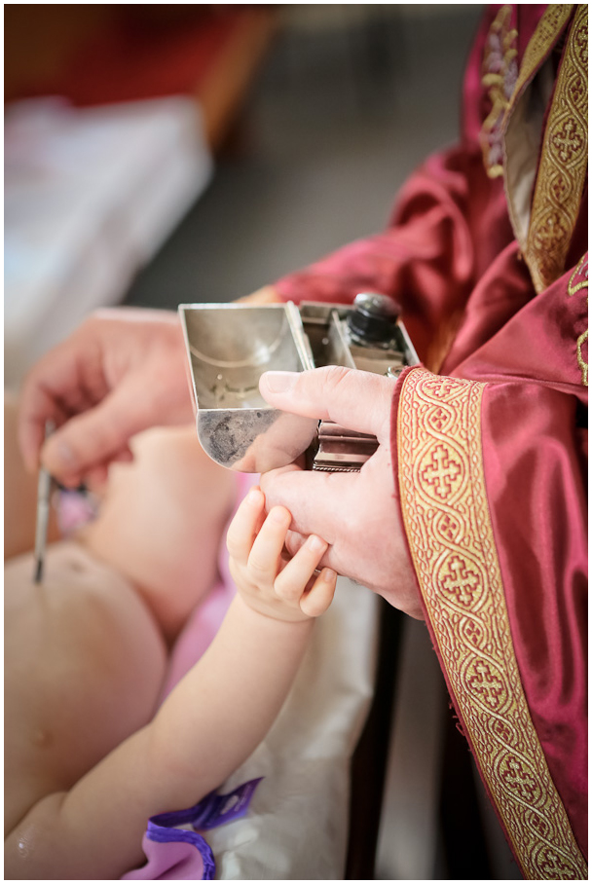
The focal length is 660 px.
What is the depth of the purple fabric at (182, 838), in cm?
43.3
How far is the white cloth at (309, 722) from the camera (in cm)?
48.8
